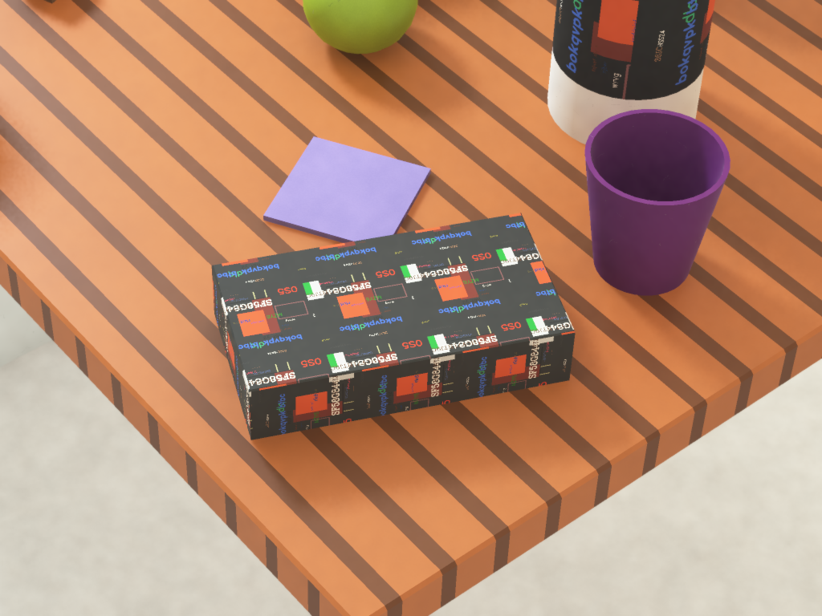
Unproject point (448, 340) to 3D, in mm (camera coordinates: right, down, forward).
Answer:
(19, 16, 1036)

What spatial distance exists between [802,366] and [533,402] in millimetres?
158

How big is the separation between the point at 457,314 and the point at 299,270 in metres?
0.086

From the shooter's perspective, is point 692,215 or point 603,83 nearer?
point 692,215

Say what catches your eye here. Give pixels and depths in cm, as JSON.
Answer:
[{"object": "cup", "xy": [656, 171], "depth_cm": 112.4}, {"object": "tile", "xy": [346, 192], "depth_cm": 115.9}]

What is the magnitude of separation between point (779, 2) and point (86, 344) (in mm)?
501

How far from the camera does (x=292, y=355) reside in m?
1.026

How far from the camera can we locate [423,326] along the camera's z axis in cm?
104.2

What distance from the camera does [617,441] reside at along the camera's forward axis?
3.418 feet

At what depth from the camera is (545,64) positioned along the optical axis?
1249mm

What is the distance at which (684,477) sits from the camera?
87.53 inches

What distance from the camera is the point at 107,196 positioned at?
45.58 inches

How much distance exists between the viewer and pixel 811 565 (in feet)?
7.040

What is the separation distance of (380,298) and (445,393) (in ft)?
0.191

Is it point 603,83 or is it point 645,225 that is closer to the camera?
point 645,225

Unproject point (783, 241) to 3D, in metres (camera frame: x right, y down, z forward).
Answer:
(0.205, -0.037, 1.147)

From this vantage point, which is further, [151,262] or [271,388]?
[151,262]

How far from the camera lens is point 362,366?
102.2 cm
